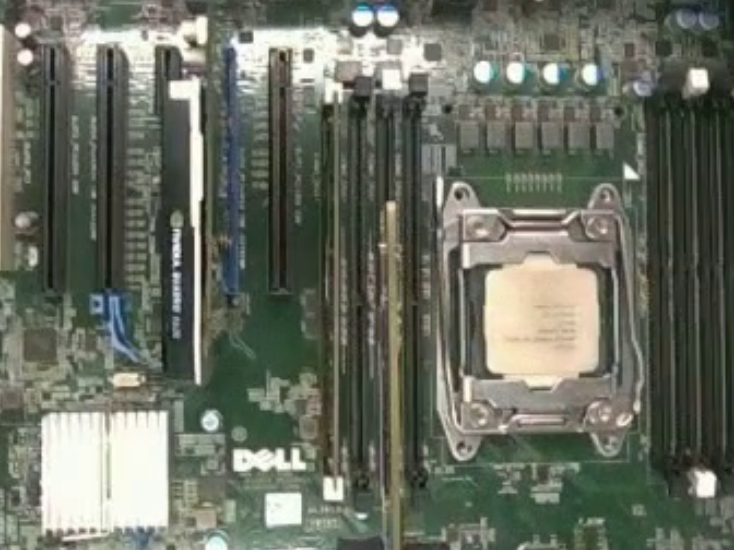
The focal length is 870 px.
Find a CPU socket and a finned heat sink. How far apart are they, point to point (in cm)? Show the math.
CPU socket: pixel (529, 321), depth ≈ 31.9 cm
Finned heat sink: pixel (105, 472), depth ≈ 30.3 cm
Difference in the image plane ≈ 16.0 cm
Depth difference = 31.9 − 30.3 = 1.6 cm
Straight-line distance = √(difference in the image plane² + depth difference²) = √(16.0² + 1.6²) = 16.1 cm
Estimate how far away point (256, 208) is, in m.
0.320
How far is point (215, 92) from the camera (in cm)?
26.2
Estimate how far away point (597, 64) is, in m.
0.331
